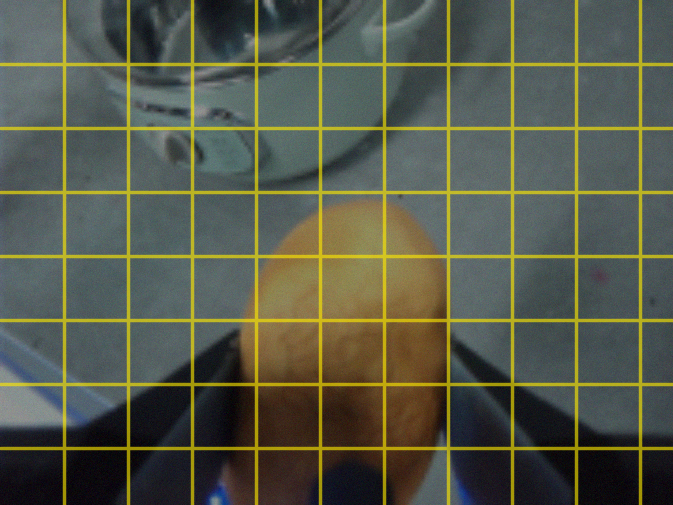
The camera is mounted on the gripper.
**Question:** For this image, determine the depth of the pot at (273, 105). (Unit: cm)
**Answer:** 31.7 centimeters.

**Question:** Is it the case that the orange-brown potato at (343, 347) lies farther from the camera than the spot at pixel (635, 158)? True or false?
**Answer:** False.

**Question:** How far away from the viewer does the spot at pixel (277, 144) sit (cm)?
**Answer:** 34.9 centimeters.

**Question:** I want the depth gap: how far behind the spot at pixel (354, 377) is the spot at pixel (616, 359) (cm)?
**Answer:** 22.5 centimeters.

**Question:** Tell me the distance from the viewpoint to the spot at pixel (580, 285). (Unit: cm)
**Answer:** 34.1 centimeters.

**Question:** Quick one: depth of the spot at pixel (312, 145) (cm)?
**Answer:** 36.3 centimeters.

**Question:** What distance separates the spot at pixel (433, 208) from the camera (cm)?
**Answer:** 38.4 centimeters.

